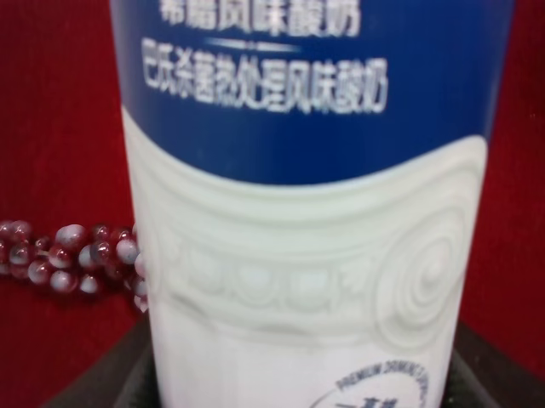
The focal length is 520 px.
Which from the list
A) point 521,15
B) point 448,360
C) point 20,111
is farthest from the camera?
point 20,111

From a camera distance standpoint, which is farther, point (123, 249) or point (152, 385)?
point (123, 249)

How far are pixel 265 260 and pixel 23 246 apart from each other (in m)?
0.37

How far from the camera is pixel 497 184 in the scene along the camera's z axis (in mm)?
360

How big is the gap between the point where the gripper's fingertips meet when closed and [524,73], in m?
0.33

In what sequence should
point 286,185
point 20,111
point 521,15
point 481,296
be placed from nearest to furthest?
point 286,185
point 481,296
point 521,15
point 20,111

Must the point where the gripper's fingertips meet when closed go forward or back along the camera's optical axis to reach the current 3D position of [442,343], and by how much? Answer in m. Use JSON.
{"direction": "back", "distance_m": 0.038}

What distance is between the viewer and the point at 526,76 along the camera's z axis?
372mm

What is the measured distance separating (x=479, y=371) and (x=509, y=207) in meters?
0.30

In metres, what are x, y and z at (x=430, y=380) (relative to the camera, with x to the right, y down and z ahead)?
(0.023, 0.026, 0.079)

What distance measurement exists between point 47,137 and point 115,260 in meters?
0.15

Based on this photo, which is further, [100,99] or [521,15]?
[100,99]

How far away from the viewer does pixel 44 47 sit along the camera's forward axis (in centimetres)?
46.0

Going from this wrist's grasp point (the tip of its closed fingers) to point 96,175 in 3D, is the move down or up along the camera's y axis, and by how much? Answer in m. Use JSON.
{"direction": "up", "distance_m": 0.052}

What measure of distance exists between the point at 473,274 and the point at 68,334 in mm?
299

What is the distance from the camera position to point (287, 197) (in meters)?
0.06

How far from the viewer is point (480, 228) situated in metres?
0.36

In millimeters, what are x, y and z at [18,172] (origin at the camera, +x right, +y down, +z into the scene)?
(-215, -28, 439)

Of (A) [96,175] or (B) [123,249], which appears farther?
(A) [96,175]

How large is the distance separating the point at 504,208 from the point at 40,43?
404 mm

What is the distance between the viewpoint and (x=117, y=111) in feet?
1.42

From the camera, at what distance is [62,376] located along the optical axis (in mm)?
393

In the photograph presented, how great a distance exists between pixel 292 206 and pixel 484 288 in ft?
1.05

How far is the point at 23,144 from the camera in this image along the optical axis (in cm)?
44.3

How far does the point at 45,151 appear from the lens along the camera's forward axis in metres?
0.44

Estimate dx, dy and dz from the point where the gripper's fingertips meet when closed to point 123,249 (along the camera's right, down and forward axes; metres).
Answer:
(-0.104, 0.002, 0.227)

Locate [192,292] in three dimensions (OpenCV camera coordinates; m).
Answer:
(-0.011, 0.012, 0.071)
